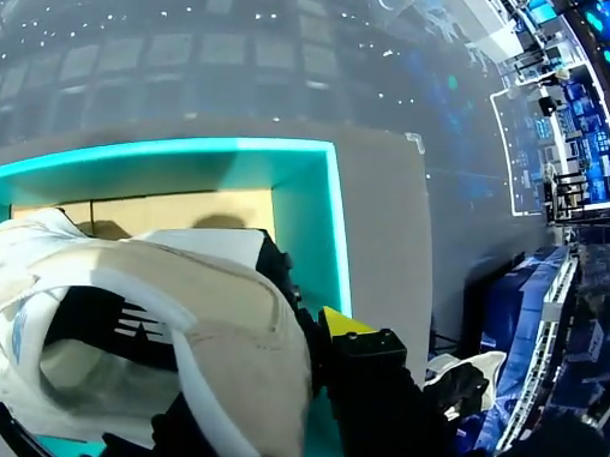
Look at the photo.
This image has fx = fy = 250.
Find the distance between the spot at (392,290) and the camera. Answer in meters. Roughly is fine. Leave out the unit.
0.37
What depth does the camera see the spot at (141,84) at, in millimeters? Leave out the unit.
231
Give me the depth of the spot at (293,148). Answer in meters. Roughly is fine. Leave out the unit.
0.16
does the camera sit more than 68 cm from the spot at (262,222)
nope
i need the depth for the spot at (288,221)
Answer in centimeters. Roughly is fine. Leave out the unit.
25
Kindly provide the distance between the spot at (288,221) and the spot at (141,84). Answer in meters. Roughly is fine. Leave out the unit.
0.25
